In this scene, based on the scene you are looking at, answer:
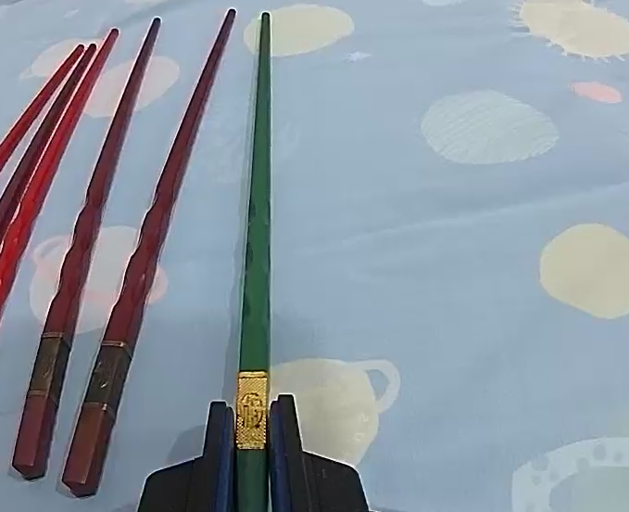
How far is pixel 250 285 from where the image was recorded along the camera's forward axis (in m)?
0.15

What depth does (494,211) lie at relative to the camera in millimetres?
166

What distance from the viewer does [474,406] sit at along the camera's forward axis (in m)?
0.12

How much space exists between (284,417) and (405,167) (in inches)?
3.91

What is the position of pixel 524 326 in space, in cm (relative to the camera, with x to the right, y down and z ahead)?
(5.3, 1.7, 13.8)

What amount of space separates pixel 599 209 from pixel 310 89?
11.7 centimetres

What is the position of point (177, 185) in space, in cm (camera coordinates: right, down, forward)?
(-4.5, -2.3, 18.5)

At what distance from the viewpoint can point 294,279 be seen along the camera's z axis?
0.15 metres

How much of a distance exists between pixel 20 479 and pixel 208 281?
0.241ft

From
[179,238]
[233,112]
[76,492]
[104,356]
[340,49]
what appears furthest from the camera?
[340,49]

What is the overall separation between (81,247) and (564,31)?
230 millimetres

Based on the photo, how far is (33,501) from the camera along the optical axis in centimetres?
11.5

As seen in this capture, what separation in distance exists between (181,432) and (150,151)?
4.42 inches

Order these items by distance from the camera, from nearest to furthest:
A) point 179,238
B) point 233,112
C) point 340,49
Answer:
point 179,238 → point 233,112 → point 340,49

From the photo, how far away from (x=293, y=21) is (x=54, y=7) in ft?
0.60

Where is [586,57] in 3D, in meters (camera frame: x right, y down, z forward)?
(0.121, -0.087, 0.223)

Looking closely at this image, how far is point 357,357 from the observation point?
0.14m

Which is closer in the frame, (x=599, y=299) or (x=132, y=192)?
(x=599, y=299)

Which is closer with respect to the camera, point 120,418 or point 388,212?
point 120,418

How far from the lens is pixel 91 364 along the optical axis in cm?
14.1

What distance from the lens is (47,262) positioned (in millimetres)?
168

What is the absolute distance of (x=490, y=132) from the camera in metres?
0.19
